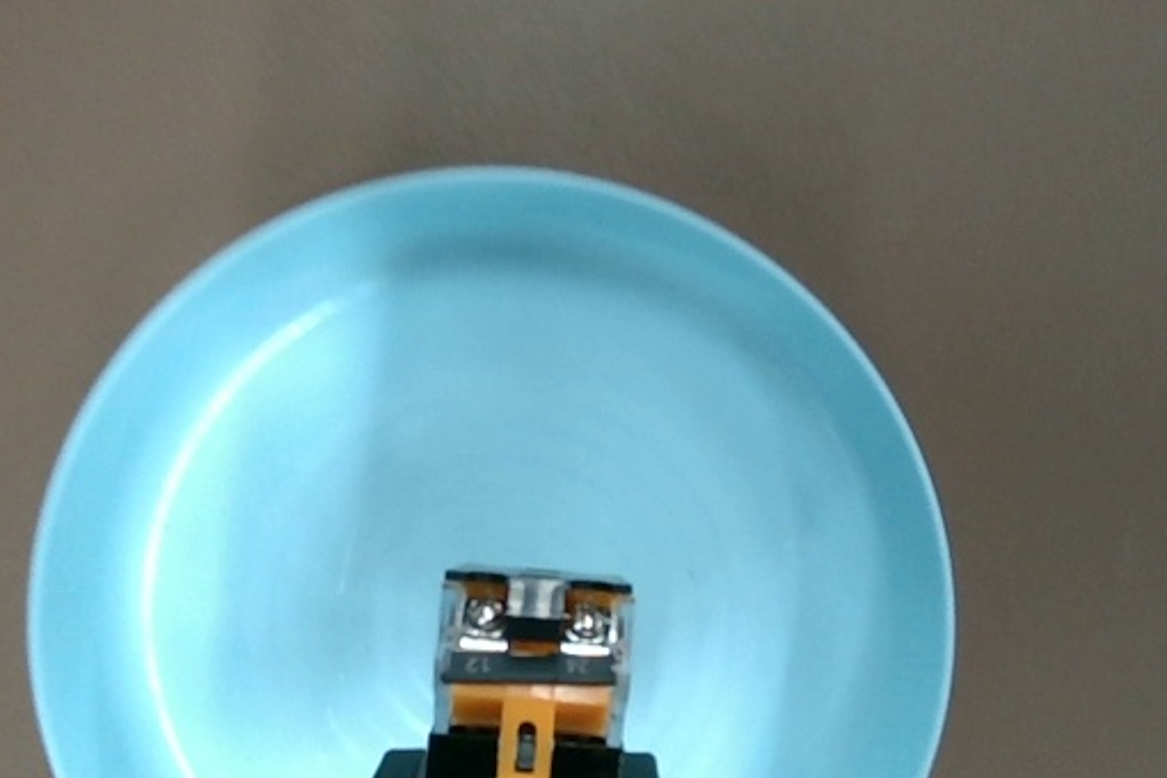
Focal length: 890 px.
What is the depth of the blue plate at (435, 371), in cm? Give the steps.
Physical span ≈ 17.9 cm
Edge pixels: (40, 531), (944, 535)
Span in the image = √((944 - 40)² + (535 - 531)²) = 904 px
Depth = focal length · physical span / span in the image = 890 · 17.9 / 904 = 17.6 cm
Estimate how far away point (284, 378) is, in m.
0.184
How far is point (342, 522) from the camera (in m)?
0.189
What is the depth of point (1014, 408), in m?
0.199
